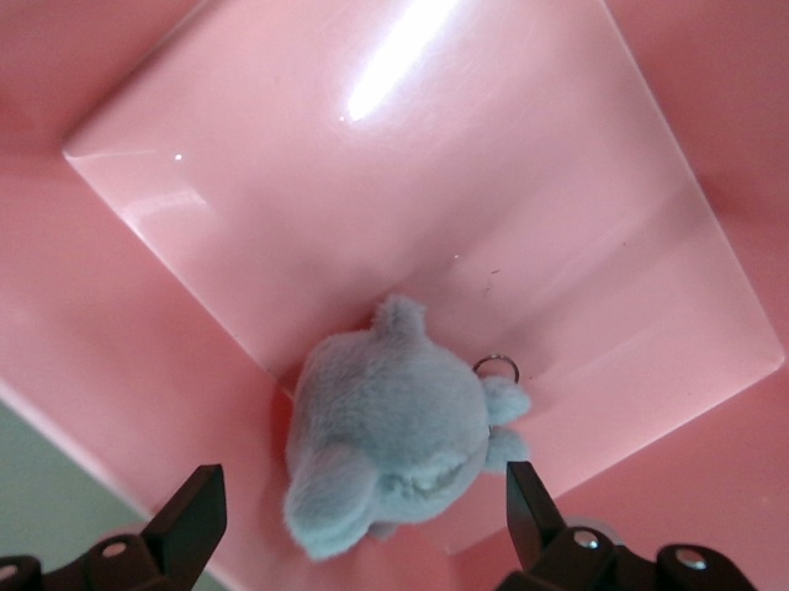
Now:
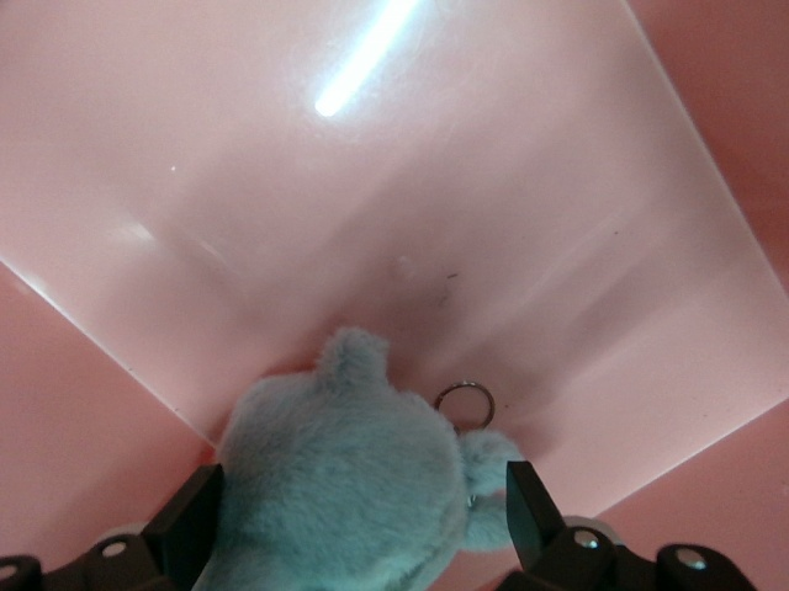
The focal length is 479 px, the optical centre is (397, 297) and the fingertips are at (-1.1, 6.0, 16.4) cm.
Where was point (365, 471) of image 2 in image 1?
[420, 392]
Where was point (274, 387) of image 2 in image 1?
[343, 338]
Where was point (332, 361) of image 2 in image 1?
[387, 317]
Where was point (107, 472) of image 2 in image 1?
[214, 400]
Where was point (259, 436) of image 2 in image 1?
[339, 369]
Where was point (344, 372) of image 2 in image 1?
[397, 325]
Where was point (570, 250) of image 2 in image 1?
[586, 254]
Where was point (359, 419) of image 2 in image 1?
[412, 357]
